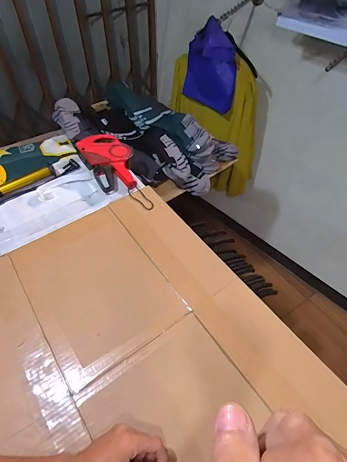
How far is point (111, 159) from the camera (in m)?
0.862
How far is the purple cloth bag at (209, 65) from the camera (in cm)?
136.2
